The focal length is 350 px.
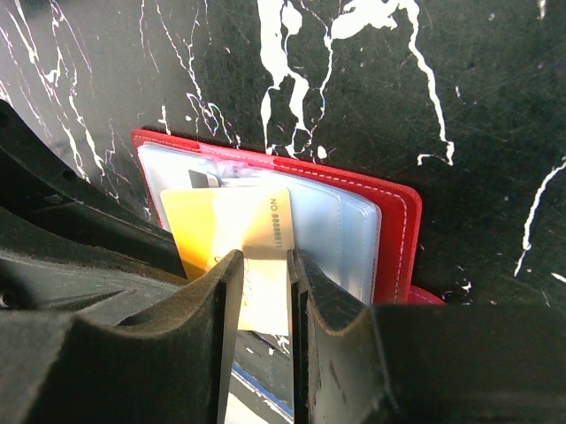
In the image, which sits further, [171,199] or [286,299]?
[286,299]

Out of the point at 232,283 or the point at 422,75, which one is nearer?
the point at 422,75

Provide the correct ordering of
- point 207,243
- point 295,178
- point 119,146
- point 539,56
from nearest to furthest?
point 539,56 → point 295,178 → point 207,243 → point 119,146

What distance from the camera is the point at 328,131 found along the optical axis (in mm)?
117

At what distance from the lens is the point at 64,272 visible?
0.129 metres

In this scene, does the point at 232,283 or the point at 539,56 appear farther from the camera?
the point at 232,283

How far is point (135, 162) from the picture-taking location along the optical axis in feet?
0.701

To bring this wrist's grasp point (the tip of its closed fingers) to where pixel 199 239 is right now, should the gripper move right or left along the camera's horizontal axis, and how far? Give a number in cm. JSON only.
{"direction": "left", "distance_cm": 2.9}

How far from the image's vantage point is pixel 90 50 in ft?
0.600

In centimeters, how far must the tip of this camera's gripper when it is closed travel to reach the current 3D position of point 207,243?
2.6

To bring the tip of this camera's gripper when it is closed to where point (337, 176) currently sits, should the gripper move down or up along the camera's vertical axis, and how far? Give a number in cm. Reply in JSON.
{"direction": "up", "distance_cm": 3.0}

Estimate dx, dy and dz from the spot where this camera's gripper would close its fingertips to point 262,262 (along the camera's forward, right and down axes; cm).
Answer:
(0.7, -0.1, 0.4)

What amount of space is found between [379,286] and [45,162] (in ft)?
0.483

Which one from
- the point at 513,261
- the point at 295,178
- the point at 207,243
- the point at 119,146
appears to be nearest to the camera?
the point at 513,261

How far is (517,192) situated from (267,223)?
0.087 metres

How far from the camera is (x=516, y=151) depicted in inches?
3.39

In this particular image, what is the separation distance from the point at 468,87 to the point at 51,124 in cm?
29.5

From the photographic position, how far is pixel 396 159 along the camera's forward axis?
0.351 ft

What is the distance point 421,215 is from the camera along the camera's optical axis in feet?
0.365

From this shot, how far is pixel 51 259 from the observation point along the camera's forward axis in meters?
0.122

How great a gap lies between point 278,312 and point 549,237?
11.6cm

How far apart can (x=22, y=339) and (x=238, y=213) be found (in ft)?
0.374

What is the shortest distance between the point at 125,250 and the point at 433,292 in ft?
0.425

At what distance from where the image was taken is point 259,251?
0.501 ft

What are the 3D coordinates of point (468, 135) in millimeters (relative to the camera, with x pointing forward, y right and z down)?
(91, 49, -21)

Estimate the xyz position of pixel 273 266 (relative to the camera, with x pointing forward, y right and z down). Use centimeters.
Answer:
(15.5, -0.4, 2.3)

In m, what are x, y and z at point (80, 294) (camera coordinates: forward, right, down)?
(0.138, -0.081, 0.032)
